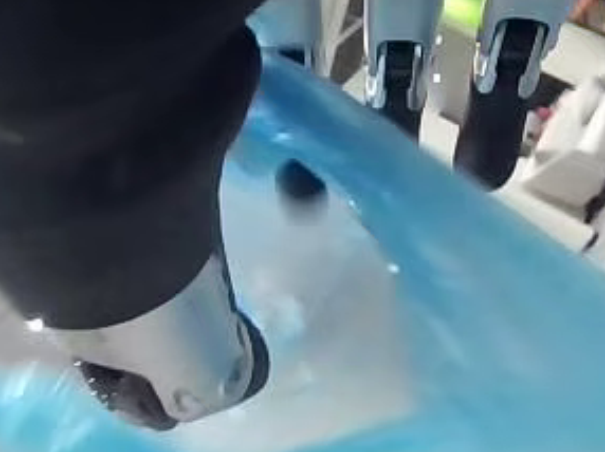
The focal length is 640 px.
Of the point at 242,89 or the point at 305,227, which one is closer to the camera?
the point at 242,89

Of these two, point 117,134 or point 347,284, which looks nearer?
point 117,134

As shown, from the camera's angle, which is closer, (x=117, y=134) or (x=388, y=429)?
(x=117, y=134)

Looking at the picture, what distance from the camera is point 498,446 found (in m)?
0.098

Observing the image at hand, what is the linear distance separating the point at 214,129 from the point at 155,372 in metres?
0.043

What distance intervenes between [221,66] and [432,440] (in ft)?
0.231

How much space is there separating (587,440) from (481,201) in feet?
0.130

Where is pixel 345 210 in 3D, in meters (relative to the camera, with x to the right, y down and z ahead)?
(0.008, -0.003, 0.120)

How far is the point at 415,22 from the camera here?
150 mm

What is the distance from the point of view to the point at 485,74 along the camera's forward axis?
6.57 inches

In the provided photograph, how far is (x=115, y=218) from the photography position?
6.3cm

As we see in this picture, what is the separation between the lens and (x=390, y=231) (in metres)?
0.106

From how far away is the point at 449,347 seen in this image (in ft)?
0.347

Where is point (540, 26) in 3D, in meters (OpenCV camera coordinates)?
(0.056, -0.047, 0.148)

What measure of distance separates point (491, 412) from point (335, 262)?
0.037 meters

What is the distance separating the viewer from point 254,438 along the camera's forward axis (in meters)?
0.114

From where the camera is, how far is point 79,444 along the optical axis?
0.133 meters
